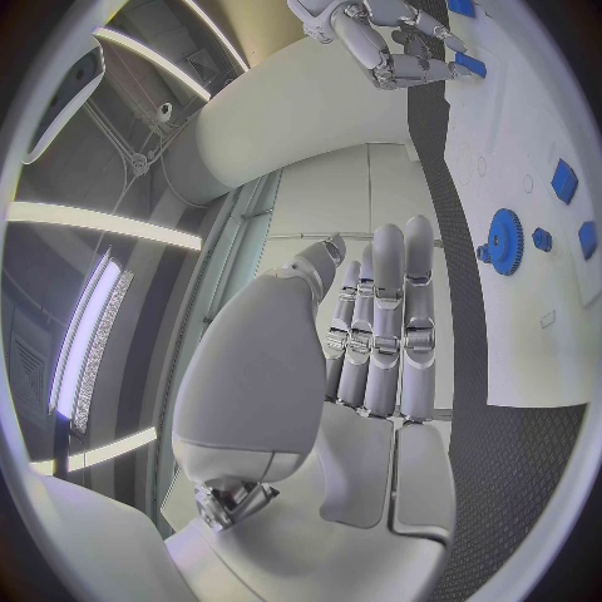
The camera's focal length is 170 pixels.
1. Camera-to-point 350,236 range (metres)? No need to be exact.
1.1 m
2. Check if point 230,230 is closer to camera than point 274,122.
nope
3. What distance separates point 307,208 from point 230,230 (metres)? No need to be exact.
1.2 m
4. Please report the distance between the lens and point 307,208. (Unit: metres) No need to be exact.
1.3 m
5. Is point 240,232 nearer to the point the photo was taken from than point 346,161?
nope
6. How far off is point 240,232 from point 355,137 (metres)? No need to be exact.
1.6 m
